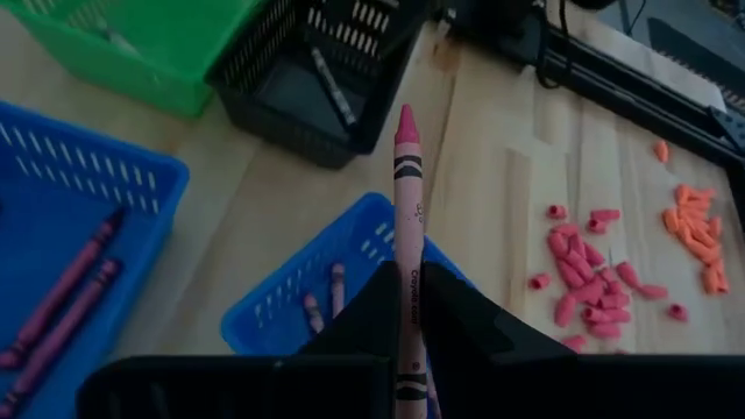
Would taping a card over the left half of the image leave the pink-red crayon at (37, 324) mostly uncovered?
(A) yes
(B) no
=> B
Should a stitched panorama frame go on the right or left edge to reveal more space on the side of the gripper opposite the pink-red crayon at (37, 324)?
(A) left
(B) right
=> B
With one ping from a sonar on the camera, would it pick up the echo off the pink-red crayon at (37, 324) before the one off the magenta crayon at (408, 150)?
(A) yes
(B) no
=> B
